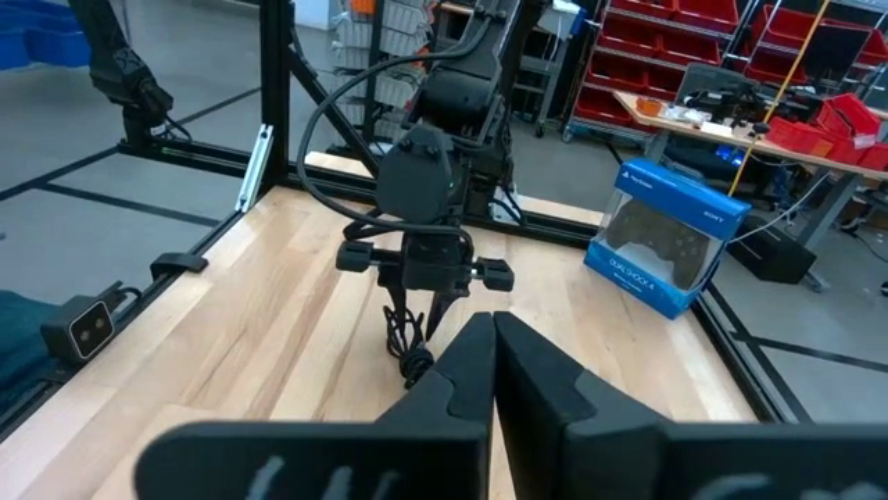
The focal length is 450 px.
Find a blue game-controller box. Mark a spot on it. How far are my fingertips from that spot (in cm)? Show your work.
Where the fingertips would meet: pixel (486, 327), depth ~ 10.9 cm
Blue game-controller box: pixel (670, 222), depth ~ 64.1 cm
Ahead = object depth - fingertip depth = 64.1 - 10.9 = 53.2 cm
Right of the fingertips ~ 31.9 cm
Down from the fingertips ~ -5.9 cm
Straight-line distance = sqrt(ahead**2 + right**2 + down**2) = sqrt(53.2**2 + 31.9**2 + (-5.9)**2) = 62.3 cm
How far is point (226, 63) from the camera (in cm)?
426.9
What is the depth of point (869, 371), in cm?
204.8
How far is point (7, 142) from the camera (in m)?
2.427
